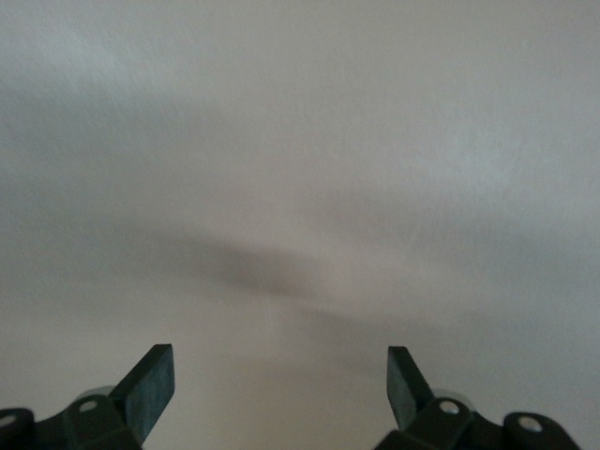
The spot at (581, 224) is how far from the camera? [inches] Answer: about 8.9 inches
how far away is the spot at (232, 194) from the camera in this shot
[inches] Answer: about 8.7 inches
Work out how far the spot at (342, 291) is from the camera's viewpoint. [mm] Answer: about 236 millimeters
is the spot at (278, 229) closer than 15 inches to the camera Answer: yes
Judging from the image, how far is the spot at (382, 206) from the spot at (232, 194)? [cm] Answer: about 9.2 centimeters
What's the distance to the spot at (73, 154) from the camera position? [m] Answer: about 0.214 meters
